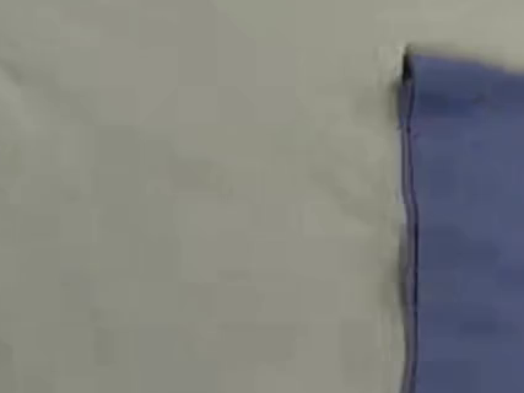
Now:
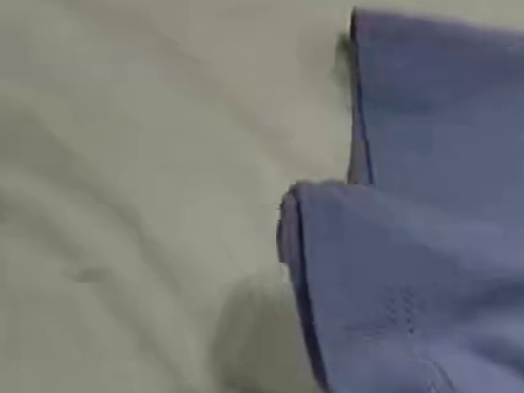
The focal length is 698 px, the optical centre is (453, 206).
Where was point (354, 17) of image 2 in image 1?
[406, 55]
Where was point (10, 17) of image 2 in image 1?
[120, 59]
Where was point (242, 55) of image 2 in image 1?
[309, 93]
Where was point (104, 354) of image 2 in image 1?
[216, 282]
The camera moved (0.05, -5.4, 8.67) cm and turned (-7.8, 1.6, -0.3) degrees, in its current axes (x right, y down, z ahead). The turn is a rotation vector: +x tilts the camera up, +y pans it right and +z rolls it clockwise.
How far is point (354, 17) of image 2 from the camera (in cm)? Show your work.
Same point in image 1: (406, 55)
Lens distortion: too large to triangulate
Depth by eye: about 33.3 cm
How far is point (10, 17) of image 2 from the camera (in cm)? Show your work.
Same point in image 1: (120, 59)
Lens distortion: too large to triangulate
Depth by eye: about 30.0 cm
